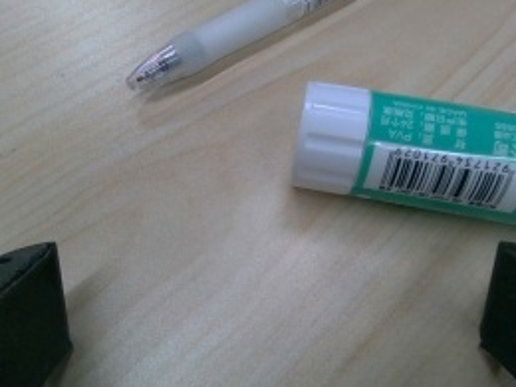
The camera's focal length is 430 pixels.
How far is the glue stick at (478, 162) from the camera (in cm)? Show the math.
Real size ≈ 2.3 cm
Edges: (470, 214), (487, 111)
Apparent size = sqrt((487 - 470)^2 + (214 - 111)^2) = 104 px
Distance from the camera = focal length * real size / apparent size = 430 * 2.3 / 104 = 9.5 cm
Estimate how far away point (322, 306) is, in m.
0.099
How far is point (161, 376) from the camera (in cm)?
9.2
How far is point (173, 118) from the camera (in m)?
0.123
